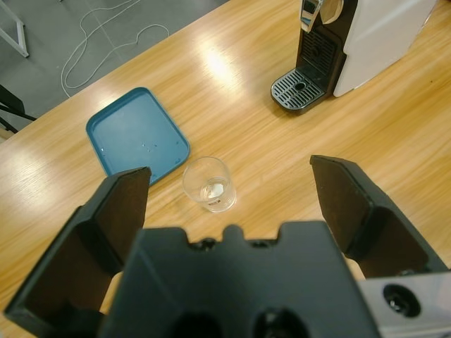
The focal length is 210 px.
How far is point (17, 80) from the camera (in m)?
1.872
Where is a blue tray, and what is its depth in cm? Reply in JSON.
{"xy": [134, 134], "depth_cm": 45.2}
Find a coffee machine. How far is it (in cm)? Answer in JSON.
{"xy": [351, 39], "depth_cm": 27.9}
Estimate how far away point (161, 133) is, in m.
0.440
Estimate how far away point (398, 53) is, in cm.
38.1
